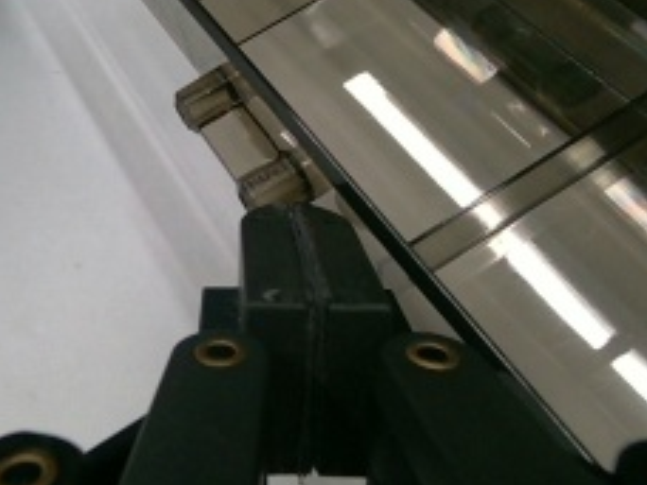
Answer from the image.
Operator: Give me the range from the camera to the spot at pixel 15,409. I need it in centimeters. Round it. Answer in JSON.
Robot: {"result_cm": 13}
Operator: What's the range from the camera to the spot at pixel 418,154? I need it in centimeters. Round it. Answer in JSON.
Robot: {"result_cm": 16}
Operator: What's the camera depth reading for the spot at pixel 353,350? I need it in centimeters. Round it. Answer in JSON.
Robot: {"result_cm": 8}
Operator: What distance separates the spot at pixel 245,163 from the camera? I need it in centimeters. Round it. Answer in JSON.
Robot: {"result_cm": 10}
